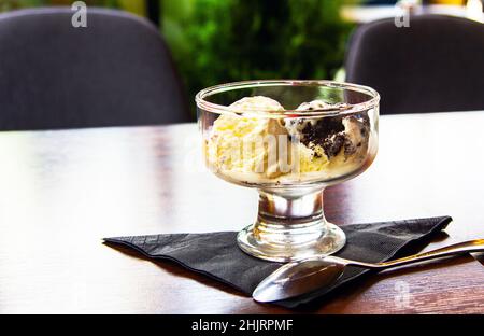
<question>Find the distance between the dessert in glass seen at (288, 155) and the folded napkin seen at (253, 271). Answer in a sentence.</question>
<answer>It comes to 64 millimetres.</answer>
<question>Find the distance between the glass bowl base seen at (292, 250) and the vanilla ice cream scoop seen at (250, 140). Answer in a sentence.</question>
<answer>It comes to 66 millimetres.</answer>
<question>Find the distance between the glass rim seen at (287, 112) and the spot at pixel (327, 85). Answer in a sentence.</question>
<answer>It comes to 105 millimetres.</answer>
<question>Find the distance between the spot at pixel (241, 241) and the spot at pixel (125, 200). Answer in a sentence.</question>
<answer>It comes to 120 millimetres.</answer>
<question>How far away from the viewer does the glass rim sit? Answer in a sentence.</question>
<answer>The glass rim sits about 547 millimetres away.</answer>
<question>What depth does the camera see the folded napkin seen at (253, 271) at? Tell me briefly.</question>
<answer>555 millimetres, roughly.</answer>
